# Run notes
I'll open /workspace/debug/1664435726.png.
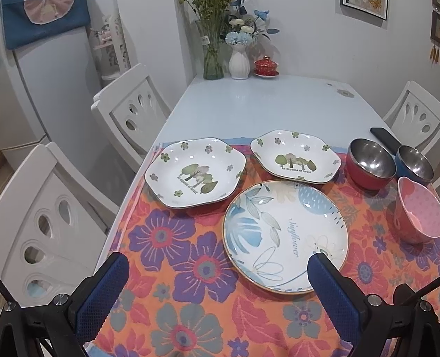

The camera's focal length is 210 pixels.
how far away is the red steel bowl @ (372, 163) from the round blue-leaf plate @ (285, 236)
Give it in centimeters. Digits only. 27.7
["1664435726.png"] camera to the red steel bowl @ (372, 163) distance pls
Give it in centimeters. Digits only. 38.5
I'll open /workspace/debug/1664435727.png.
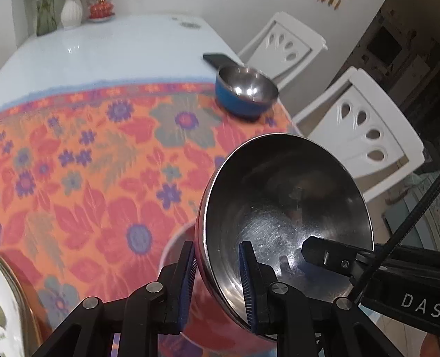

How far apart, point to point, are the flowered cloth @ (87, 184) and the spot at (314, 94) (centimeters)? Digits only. 169.5
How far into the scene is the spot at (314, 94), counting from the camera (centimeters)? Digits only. 148.5
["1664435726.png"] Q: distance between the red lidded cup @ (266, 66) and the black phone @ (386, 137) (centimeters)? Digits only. 56.8
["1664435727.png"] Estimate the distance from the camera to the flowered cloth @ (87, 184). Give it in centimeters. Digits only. 23.7
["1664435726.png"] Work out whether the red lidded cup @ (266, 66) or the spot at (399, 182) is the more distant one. red lidded cup @ (266, 66)
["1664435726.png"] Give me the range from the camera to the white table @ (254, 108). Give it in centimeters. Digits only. 65.4
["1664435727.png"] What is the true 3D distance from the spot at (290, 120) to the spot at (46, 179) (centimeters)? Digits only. 45.8
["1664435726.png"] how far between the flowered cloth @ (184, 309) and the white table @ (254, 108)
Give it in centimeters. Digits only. 59.5
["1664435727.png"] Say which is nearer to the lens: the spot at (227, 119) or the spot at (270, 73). spot at (227, 119)
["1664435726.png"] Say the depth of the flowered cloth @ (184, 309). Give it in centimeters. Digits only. 24.6
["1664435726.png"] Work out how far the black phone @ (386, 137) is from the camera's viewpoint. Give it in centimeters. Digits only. 51.3
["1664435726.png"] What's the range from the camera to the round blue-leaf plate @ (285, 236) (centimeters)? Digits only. 31.3
